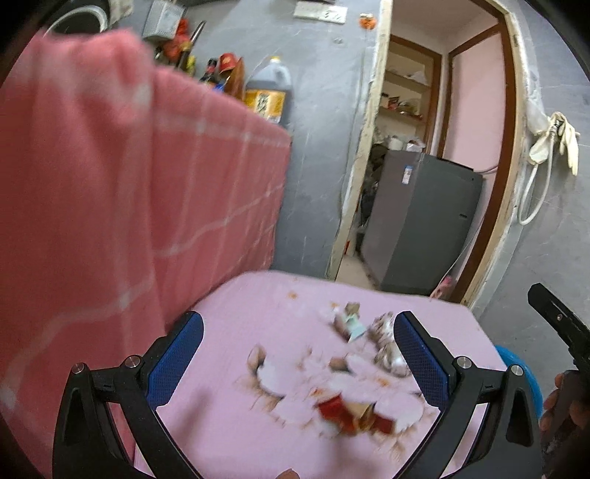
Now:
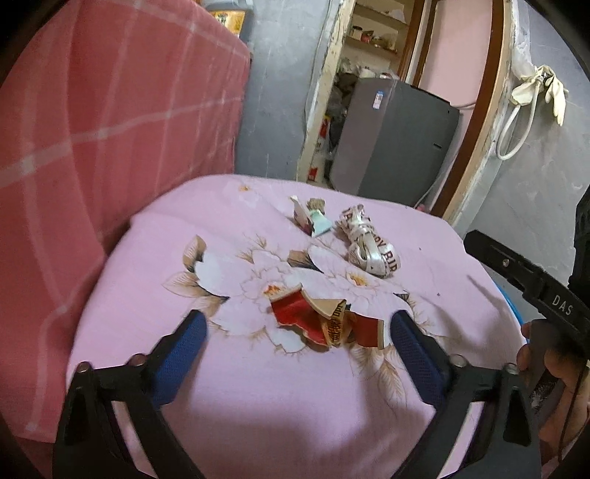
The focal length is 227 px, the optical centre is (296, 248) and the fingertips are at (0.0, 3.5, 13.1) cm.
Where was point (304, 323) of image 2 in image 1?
[341, 418]
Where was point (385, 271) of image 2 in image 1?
[406, 372]
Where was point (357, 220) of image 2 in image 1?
[386, 328]
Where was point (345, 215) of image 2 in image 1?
[377, 324]
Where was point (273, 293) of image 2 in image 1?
[318, 395]
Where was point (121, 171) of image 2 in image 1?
[186, 277]
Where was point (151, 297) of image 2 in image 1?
[221, 393]
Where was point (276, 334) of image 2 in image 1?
[320, 424]
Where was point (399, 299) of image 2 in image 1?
[413, 397]
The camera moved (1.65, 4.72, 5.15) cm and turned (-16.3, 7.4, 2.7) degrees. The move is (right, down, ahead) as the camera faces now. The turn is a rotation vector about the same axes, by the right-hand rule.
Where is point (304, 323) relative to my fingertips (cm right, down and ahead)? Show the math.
Same point in image 1: (341, 418)
Lens distortion: too large to triangulate
Estimated depth ≈ 13.5 cm
Right of the camera ≈ 0.5 cm
Down from the camera ≈ 4.7 cm
From the fingertips = (right, down, depth) - fingertips = (0.5, 4.7, 13.5) - (0.0, 3.5, 13.1) = (0.5, 1.2, 0.4) cm
If I closed now, would that point be between the fingertips? maybe
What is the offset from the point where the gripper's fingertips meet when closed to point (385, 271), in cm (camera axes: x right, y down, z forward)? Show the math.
Same point in image 1: (406, 372)
Lens distortion: too large to triangulate
Estimated depth ≈ 18.6 cm
Right of the camera ≈ 7.8 cm
Down from the camera ≈ 2.0 cm
From the fingertips = (right, down, depth) - fingertips = (7.8, 2.0, 18.6) - (0.0, 3.5, 13.1) = (7.8, -1.5, 5.5) cm
If I closed now, would that point be between the fingertips? no
